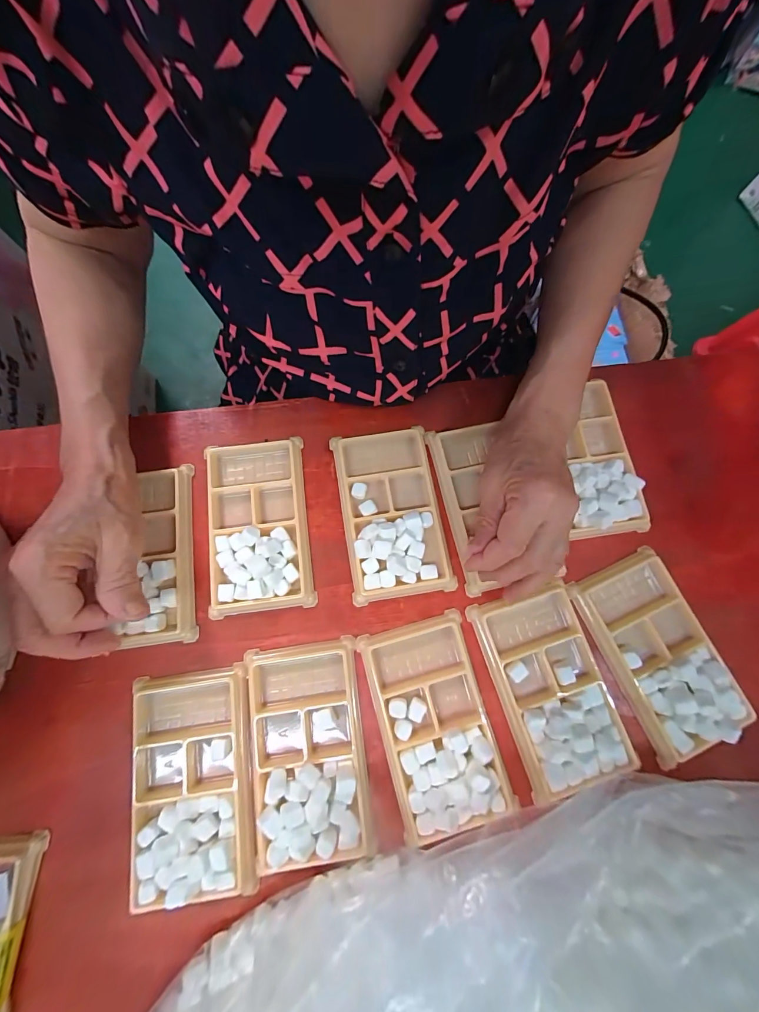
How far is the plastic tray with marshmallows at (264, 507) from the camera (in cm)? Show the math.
Edges: (248, 443), (263, 611)
Real size ≈ 13.2 cm
Size in pixels = sqrt((263 - 248)^2 + (611 - 443)^2) = 169 px
Focal length ≈ 360 px
Depth = focal length * real size / size in pixels = 360 * 13.2 / 169 = 28.1 cm
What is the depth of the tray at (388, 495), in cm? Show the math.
Edges: (381, 433), (405, 596)
Real size ≈ 13.0 cm
Size in pixels = sqrt((405 - 381)^2 + (596 - 433)^2) = 165 px
Depth = focal length * real size / size in pixels = 360 * 13.0 / 165 = 28.4 cm
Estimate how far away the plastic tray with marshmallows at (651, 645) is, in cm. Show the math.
Edges: (612, 564), (710, 748)
Real size ≈ 14.8 cm
Size in pixels = sqrt((710 - 612)^2 + (748 - 564)^2) = 208 px
Depth = focal length * real size / size in pixels = 360 * 14.8 / 208 = 25.6 cm
